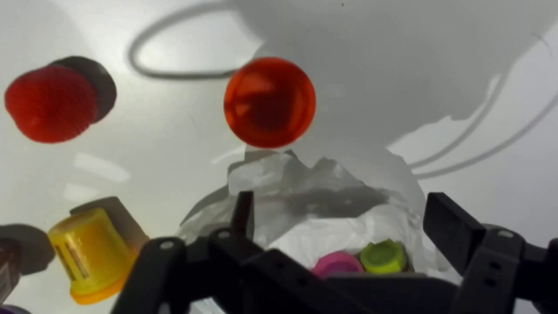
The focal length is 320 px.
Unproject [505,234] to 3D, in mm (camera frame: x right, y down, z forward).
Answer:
(81, 27, 115)

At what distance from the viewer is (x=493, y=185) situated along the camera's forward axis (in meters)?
0.295

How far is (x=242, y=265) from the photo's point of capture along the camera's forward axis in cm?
9.3

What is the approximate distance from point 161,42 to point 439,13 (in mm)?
183

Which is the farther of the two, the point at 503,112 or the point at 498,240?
the point at 503,112

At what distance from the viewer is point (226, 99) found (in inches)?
6.78

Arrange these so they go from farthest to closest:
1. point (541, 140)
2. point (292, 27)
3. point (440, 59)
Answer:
point (541, 140) → point (440, 59) → point (292, 27)

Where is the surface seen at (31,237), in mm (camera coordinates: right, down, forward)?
(-197, 62, 253)

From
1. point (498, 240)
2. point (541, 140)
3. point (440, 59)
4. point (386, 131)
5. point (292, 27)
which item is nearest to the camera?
point (498, 240)

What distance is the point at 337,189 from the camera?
0.271 meters

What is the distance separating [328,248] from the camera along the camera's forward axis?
298 millimetres

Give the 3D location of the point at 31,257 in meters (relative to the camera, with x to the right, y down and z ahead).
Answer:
(-0.203, 0.080, 0.261)

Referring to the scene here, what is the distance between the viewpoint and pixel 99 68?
0.204m

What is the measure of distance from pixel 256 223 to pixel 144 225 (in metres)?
0.092

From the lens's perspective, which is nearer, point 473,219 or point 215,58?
point 473,219

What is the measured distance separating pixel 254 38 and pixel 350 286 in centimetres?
16.8

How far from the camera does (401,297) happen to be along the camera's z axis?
0.287ft

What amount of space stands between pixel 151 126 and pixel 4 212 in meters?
0.133

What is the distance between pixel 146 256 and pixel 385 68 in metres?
0.197

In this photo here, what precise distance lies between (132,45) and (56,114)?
0.062 m

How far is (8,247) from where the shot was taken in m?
0.244

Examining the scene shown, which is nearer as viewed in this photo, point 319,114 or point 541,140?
point 319,114

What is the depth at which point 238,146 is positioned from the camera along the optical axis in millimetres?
242
